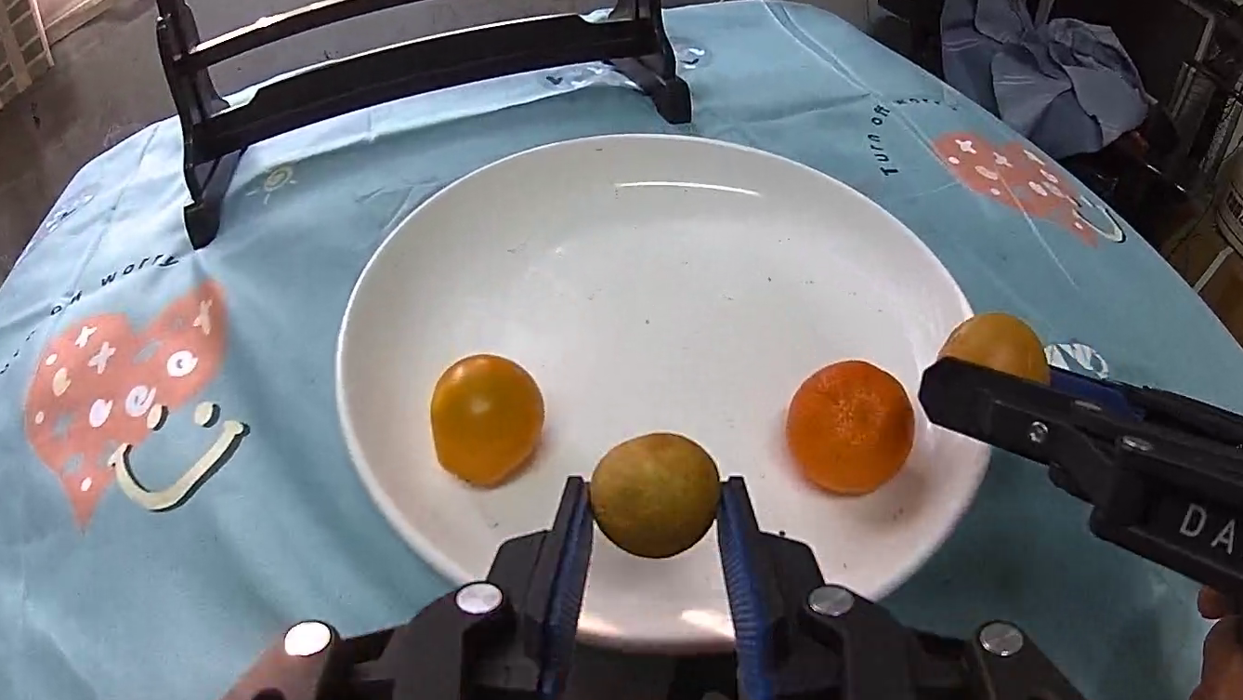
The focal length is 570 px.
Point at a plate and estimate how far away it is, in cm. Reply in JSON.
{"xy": [652, 220], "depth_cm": 28.6}
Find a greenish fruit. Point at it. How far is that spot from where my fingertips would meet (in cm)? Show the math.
Where the fingertips would meet: pixel (651, 495), depth ≈ 13.1 cm
Greenish fruit: pixel (654, 495), depth ≈ 10.7 cm
Forward = object depth − fingertip depth = 10.7 − 13.1 = -2.4 cm
Right of the fingertips ≈ 0.1 cm
Down from the fingertips ≈ -0.6 cm
Distance = √(forward² + right² + down²) = √((-2.4)² + 0.1² + (-0.6)²) = 2.5 cm
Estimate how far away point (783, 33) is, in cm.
51.0
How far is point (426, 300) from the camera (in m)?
0.228
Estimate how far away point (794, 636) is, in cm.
7.3
